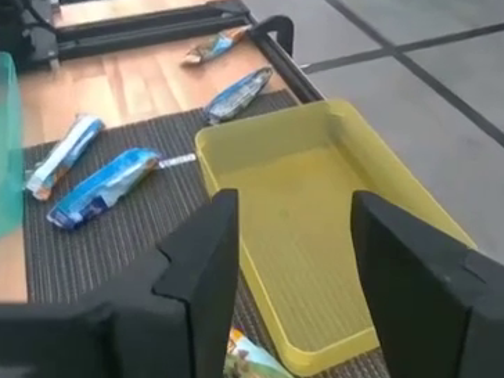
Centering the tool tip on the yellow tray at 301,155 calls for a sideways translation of 4.3 centimetres right.
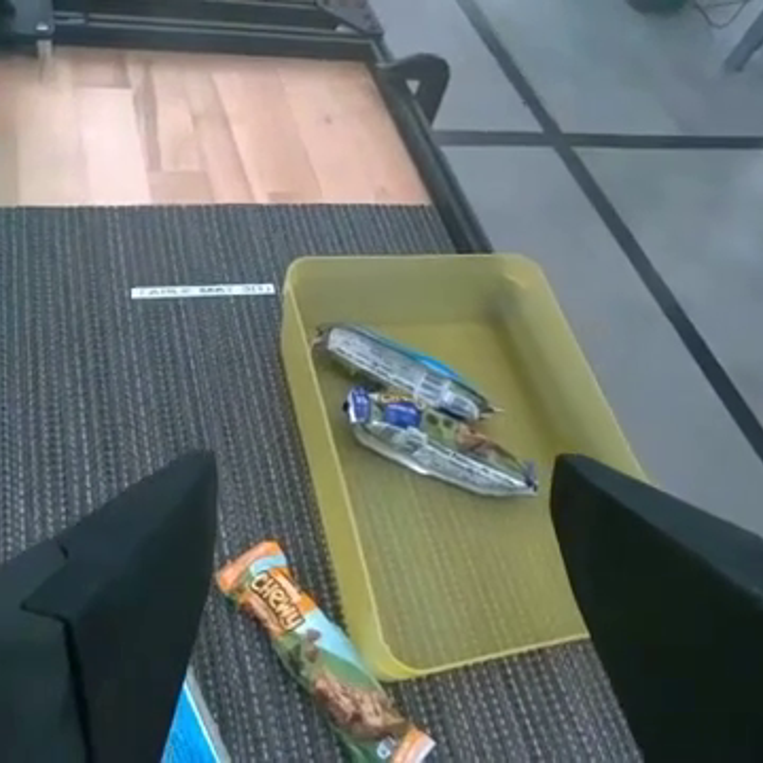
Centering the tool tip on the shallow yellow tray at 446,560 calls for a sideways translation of 6.4 centimetres right.
